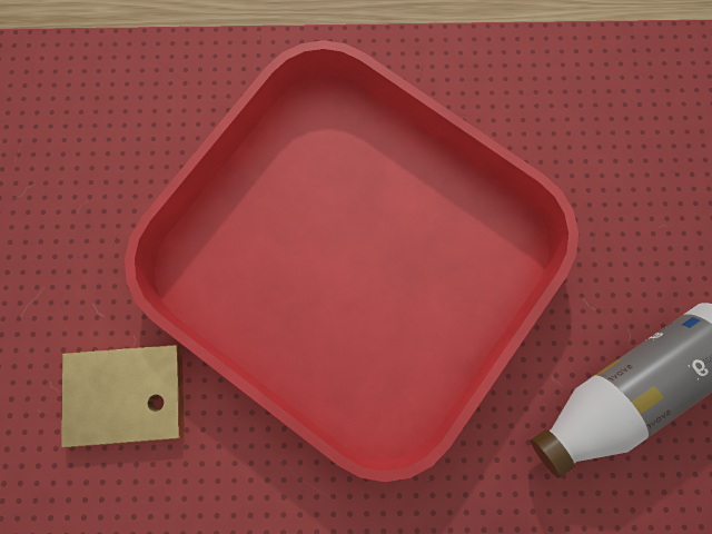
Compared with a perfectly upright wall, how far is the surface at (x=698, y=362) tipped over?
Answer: Approximately 84°.
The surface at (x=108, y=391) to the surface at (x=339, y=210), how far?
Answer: Approximately 8.6 inches.
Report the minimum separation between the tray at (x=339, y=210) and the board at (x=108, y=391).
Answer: Approximately 0.3 inches.
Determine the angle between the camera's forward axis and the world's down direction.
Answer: Approximately 10°.
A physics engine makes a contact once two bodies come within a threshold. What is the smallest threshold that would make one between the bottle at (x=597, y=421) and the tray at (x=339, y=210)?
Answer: Approximately 1.8 inches.
